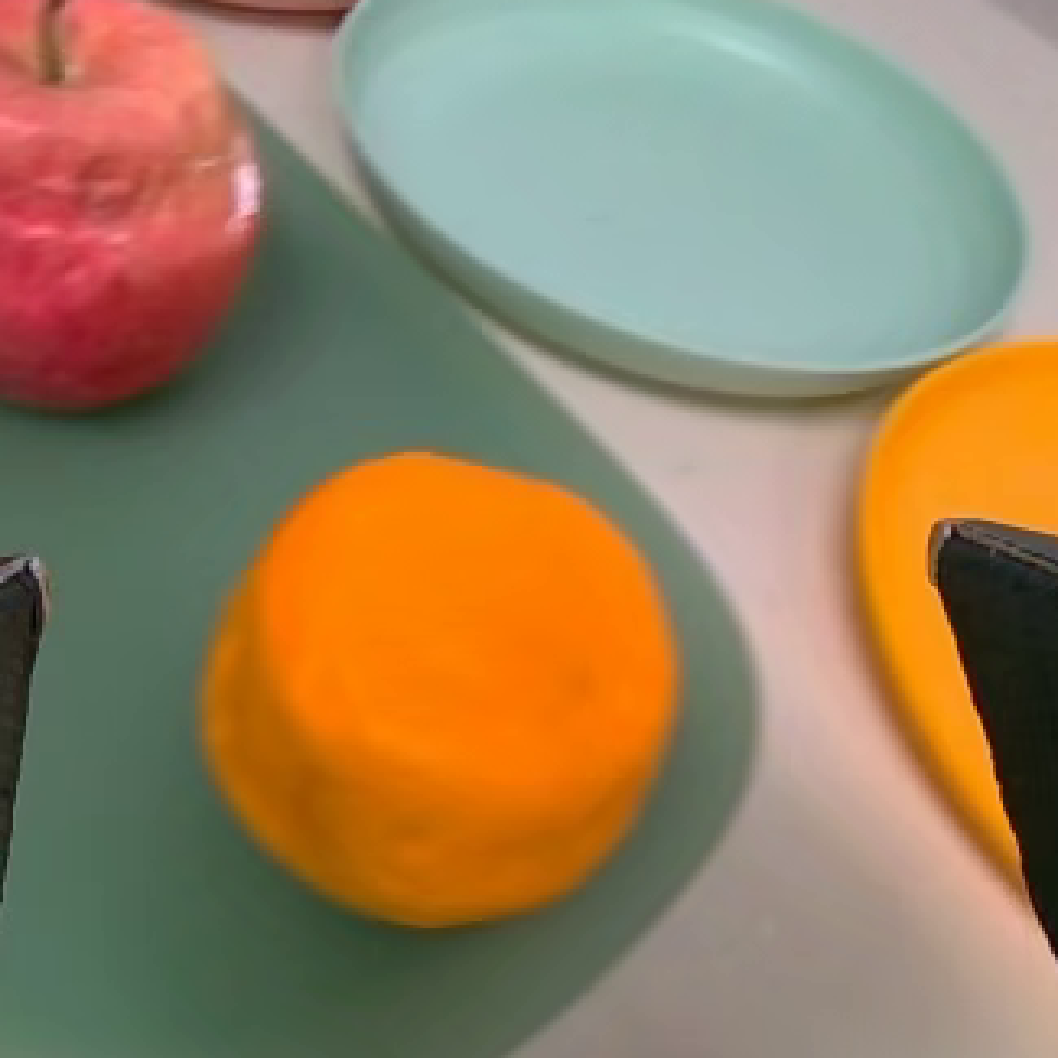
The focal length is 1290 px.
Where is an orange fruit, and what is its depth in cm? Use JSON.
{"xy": [437, 678], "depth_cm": 17.6}
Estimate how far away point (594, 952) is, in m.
0.206
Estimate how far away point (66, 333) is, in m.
0.233
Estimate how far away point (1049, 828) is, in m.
0.086
